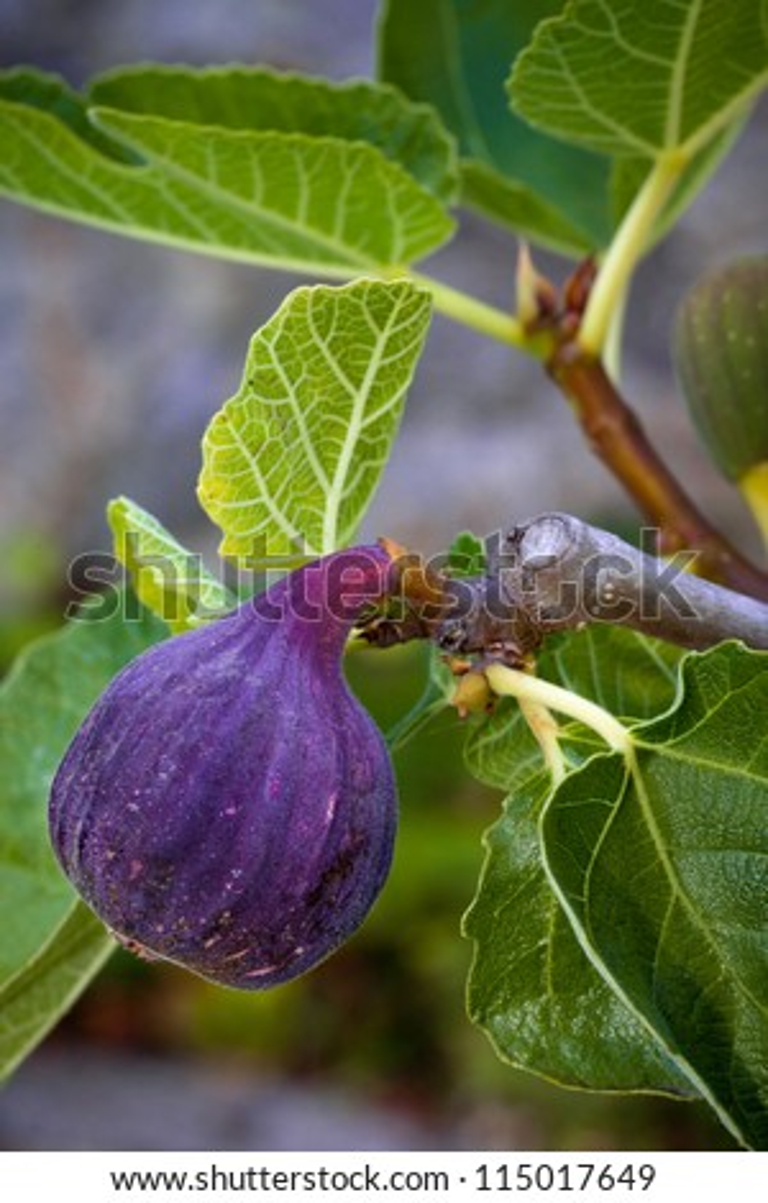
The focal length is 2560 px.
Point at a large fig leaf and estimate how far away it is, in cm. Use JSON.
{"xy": [523, 899], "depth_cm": 38.6}
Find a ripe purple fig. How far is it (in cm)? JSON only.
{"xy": [236, 789], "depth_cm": 34.8}
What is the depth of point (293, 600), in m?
0.368
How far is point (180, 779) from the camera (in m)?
0.349
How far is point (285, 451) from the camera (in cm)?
37.9
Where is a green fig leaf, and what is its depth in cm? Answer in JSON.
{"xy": [313, 418], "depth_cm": 37.7}
